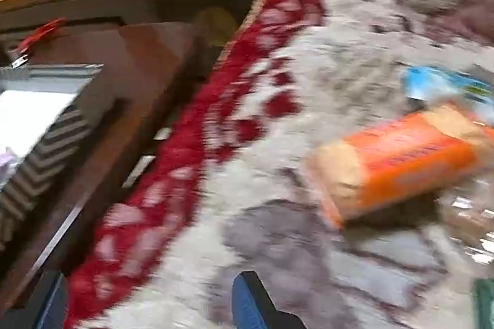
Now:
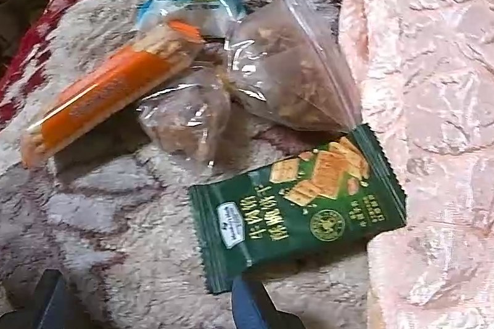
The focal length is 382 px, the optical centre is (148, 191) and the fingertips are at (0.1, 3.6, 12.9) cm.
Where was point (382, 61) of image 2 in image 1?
out of view
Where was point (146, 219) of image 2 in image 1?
[434, 300]
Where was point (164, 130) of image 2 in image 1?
[463, 221]
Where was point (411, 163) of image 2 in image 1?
out of view
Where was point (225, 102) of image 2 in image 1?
out of view
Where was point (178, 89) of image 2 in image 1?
[478, 185]
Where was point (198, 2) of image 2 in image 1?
[471, 92]
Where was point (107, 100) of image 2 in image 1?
[423, 177]
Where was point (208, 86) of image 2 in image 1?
out of view
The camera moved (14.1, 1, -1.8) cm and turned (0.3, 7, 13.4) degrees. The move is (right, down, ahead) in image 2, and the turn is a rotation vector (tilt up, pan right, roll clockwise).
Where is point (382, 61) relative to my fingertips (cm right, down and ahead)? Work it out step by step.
Same point in image 1: out of view, so can't triangulate
Depth ≈ 16.0 cm
Right of the camera ≈ 12.0 cm
Down from the camera ≈ -6.7 cm
From the fingertips = (right, down, depth) − fingertips = (12.0, -6.7, 16.0) − (0.1, 3.6, 12.9) = (11.9, -10.3, 3.1) cm
Would closing now pinch that exact spot? no
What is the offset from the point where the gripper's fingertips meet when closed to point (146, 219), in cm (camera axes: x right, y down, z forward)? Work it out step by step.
Same point in image 1: (434, 300)
Lens distortion: too large to triangulate
Depth ≈ 18.7 cm
Right of the camera = (x − centre x) × depth / focal length = (146 − 148) × 18.7 / 382 = -0.1 cm
Down from the camera = (y − centre y) × depth / focal length = (219 − 191) × 18.7 / 382 = 1.4 cm
From the fingertips = (right, down, depth) − fingertips = (-0.1, 1.4, 18.7) − (0.1, 3.6, 12.9) = (-0.2, -2.2, 5.8) cm
Would closing now pinch that exact spot? no
